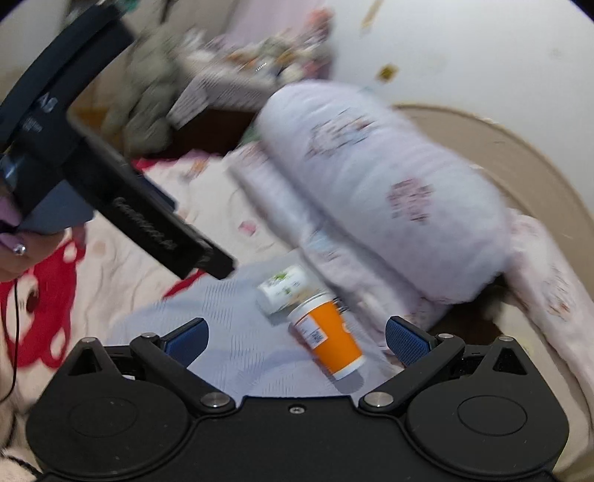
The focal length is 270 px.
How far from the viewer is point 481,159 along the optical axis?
0.72 m

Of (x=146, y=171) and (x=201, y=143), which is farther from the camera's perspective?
(x=201, y=143)

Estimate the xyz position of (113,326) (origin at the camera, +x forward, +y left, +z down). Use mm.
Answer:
(345, 276, 104)

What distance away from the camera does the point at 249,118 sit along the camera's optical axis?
122.9 cm

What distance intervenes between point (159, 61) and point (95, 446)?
169.1 centimetres

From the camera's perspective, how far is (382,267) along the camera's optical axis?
1.674 feet

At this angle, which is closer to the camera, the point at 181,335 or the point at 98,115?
the point at 181,335

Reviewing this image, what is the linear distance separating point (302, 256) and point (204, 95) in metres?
0.86

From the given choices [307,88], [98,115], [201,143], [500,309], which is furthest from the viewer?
[98,115]

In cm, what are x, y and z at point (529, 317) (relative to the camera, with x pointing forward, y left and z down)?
(39.0, -45.9, 11.8)

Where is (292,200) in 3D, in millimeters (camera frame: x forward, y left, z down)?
(606, 6, -127)

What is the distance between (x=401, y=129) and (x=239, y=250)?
1.479 ft

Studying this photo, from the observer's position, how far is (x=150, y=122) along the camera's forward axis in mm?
1189

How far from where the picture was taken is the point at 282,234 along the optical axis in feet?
2.14

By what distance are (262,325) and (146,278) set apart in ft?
0.76

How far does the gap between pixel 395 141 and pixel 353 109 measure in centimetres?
13.8

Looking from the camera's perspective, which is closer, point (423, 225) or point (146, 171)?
point (423, 225)

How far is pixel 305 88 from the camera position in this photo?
1.873 ft

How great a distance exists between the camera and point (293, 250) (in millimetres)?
639

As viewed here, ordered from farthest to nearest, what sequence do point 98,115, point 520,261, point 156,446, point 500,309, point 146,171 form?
point 98,115
point 146,171
point 500,309
point 520,261
point 156,446

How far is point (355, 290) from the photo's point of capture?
51.8cm

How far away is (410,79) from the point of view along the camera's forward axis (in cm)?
90.7

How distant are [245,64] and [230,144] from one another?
1.683 ft
